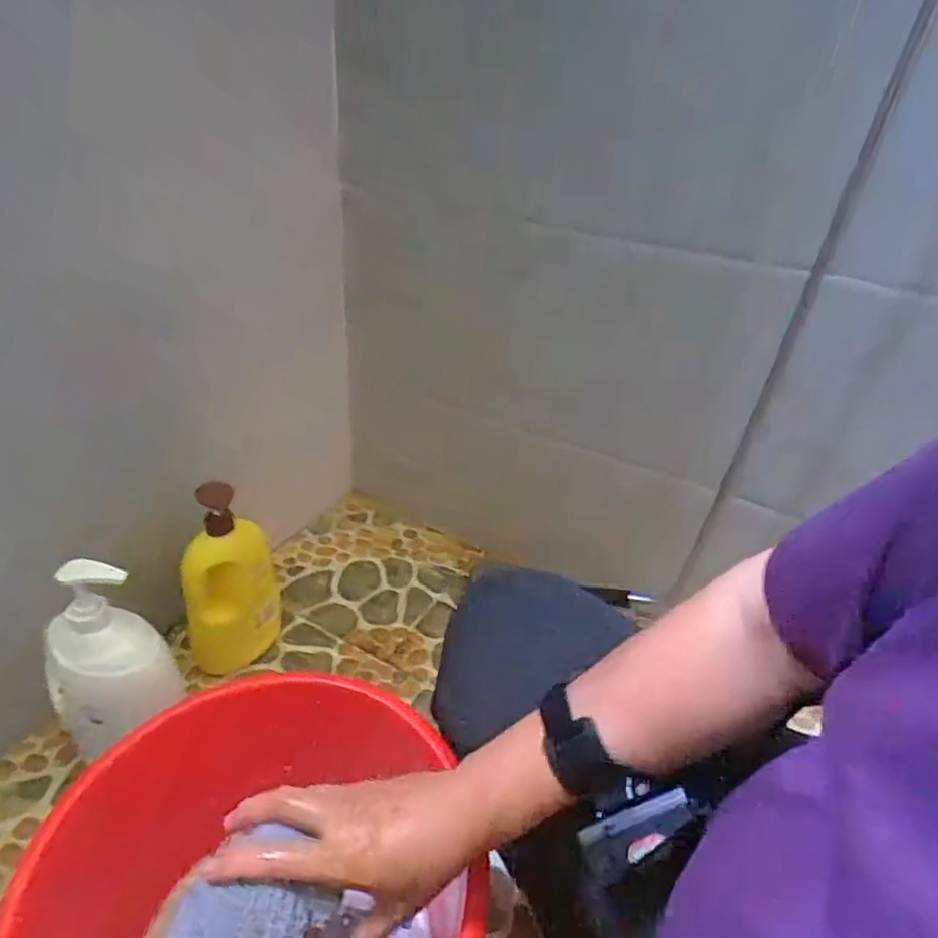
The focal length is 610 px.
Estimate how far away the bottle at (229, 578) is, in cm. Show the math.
Opposite edges: (210, 481), (237, 671)
Physical size ≈ 25.7 cm
Size in pixels = √((237 − 210)² + (671 − 481)²) = 192 px
Distance from the camera = focal length × physical size ÷ size in pixels = 610 × 25.7 ÷ 192 = 81.7 cm
